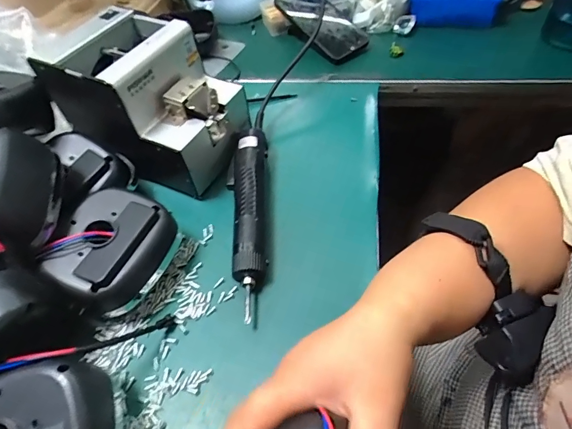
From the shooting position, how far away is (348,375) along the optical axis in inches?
8.91

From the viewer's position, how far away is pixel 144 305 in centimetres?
39.3

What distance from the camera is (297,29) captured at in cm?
68.0

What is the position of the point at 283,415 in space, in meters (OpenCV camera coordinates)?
(-0.001, 0.115, 0.225)

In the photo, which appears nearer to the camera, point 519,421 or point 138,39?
point 519,421

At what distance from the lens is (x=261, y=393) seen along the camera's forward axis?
0.23 meters

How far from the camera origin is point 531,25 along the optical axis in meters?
0.64

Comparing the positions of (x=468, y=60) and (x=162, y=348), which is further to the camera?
(x=468, y=60)

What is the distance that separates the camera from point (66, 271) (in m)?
0.35

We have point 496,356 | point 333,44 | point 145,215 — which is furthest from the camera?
point 333,44

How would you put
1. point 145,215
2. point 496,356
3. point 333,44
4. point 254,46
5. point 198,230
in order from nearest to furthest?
1. point 496,356
2. point 145,215
3. point 198,230
4. point 333,44
5. point 254,46

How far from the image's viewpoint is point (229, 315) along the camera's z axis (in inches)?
15.00

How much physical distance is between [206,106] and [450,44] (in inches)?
18.87

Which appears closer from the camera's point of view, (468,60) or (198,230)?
(198,230)

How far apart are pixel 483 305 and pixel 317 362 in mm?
135

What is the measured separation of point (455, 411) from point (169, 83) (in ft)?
1.58

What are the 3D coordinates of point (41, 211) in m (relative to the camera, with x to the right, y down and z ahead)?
(-0.221, -0.003, 0.369)

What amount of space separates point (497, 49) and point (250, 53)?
424 millimetres

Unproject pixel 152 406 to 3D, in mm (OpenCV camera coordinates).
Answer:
(-111, 161, 335)

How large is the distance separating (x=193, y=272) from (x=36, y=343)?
5.87 inches

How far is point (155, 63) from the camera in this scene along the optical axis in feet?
1.38

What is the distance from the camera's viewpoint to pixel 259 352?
35.9cm

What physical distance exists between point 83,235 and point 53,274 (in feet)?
0.13
